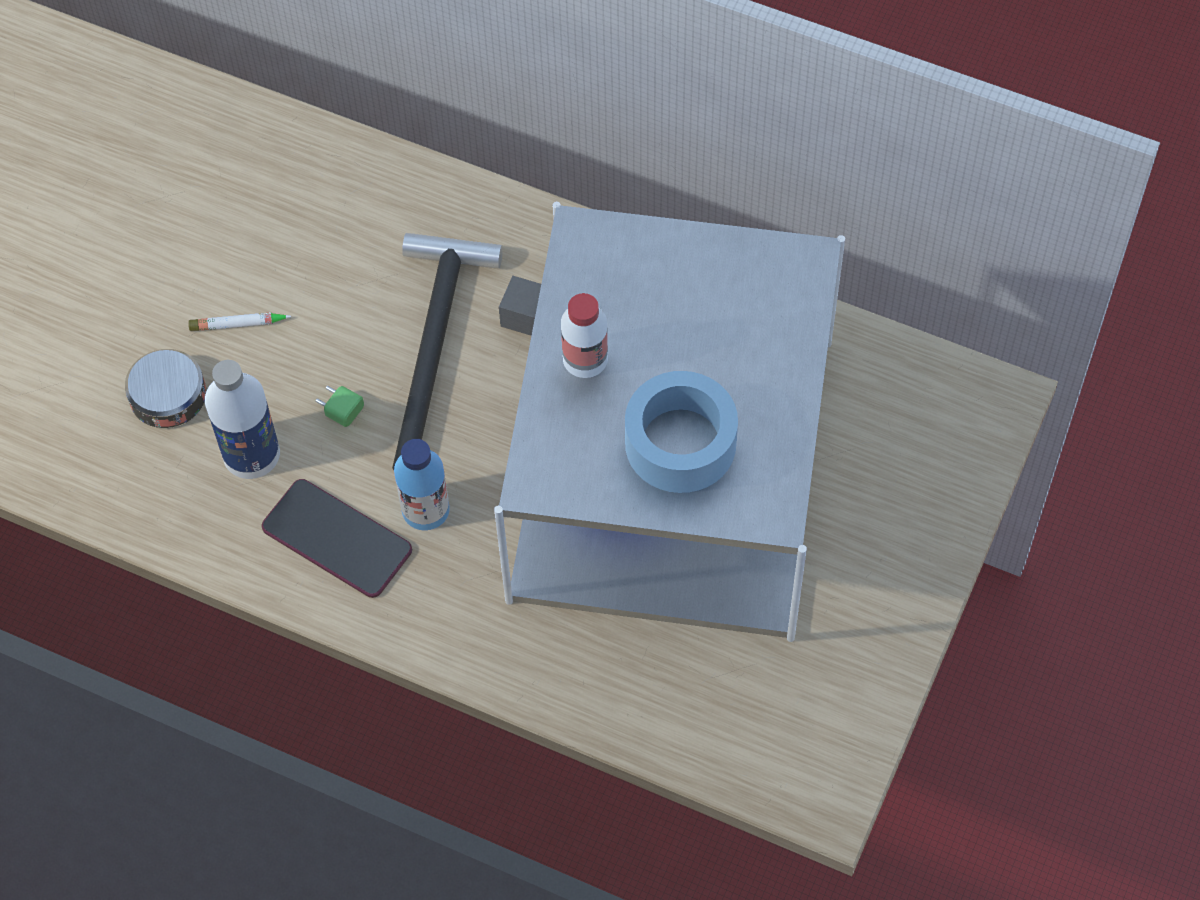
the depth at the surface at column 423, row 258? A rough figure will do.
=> Around 9 feet.
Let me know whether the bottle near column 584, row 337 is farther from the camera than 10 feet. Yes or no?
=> No.
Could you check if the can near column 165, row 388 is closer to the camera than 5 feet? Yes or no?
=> No.
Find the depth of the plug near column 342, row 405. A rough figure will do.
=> Around 9 feet.
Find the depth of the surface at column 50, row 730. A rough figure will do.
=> Around 8 feet.
